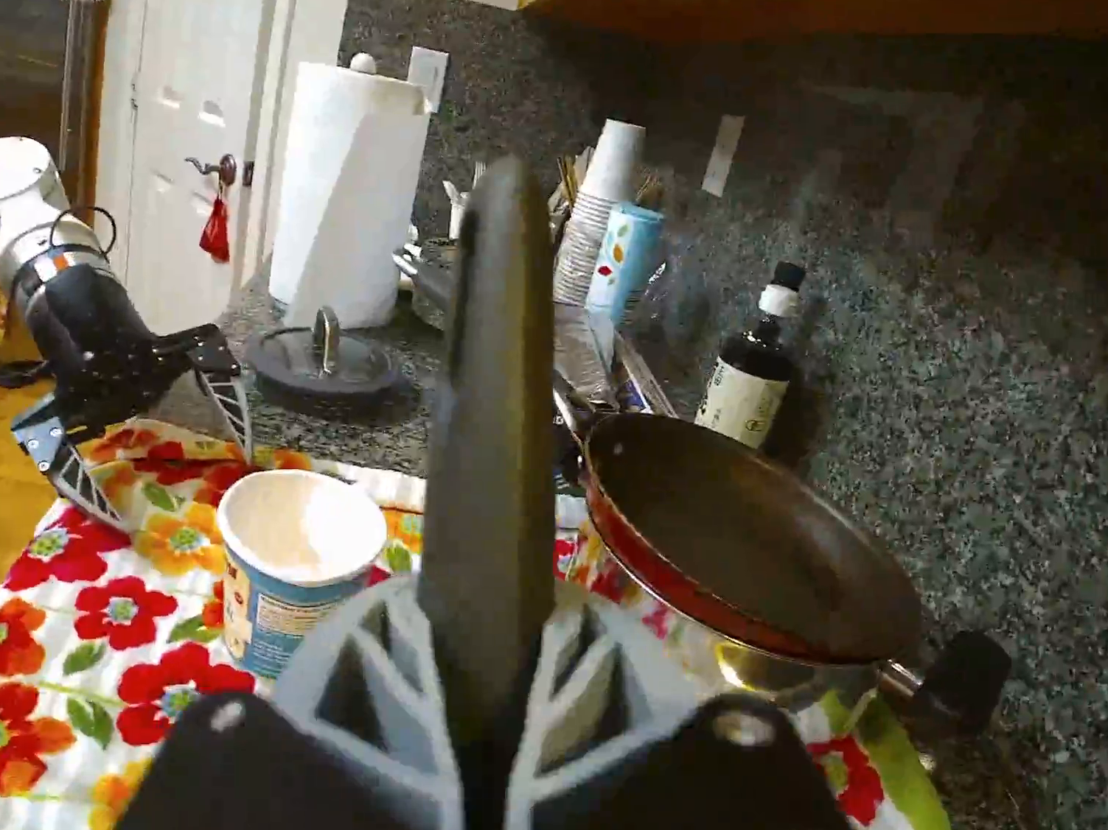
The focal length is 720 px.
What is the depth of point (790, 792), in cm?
6.3
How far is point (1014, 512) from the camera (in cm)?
44.2
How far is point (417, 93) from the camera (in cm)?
80.0
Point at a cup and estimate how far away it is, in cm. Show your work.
Location: (300, 531)
Edges: (225, 610), (349, 484)
Apparent size = √((349 − 225)² + (610 − 484)²) = 177 px
Actual size ≈ 9.4 cm
Depth = focal length × actual size / apparent size = 720 × 9.4 / 177 = 38.2 cm
